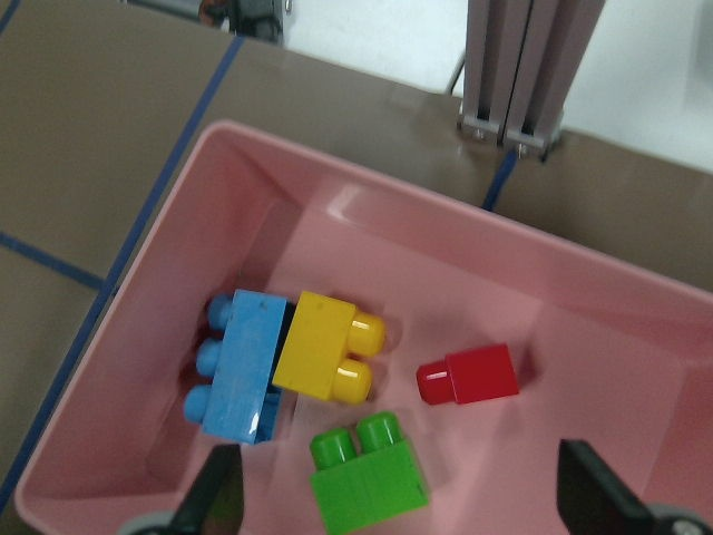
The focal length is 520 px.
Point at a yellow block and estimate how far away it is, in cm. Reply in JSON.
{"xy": [330, 329], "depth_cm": 33.9}
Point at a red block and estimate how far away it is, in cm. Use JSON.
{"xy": [471, 376], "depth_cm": 33.5}
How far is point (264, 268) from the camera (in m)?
0.388
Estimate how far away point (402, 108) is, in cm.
38.8
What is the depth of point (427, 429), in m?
0.350
